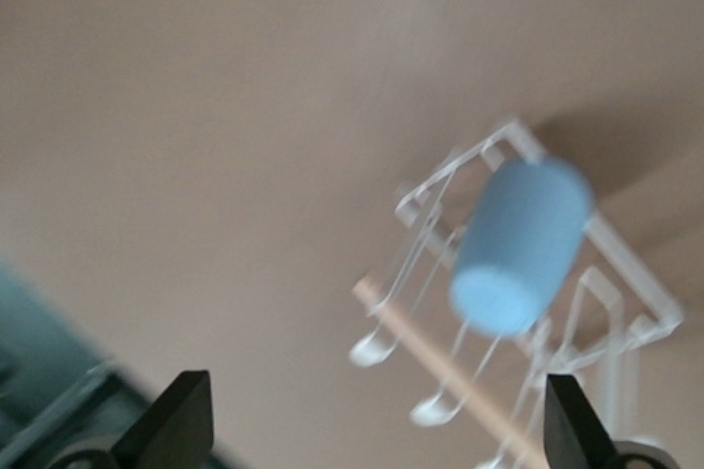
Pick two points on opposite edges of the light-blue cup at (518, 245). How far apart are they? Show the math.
Actual size ~ 6.9 cm
Endpoints: (467, 222), (569, 269)
Apparent size = sqrt((569 - 467)**2 + (269 - 222)**2) = 112 px
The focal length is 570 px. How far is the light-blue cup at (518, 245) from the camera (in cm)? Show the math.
Distance from the camera = focal length * actual size / apparent size = 570 * 6.9 / 112 = 35.1 cm
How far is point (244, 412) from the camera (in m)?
0.81
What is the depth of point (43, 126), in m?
0.64
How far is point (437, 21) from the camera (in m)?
0.42
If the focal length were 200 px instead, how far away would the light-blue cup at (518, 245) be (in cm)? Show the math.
Distance from the camera = focal length * actual size / apparent size = 200 * 6.9 / 112 = 12.3 cm
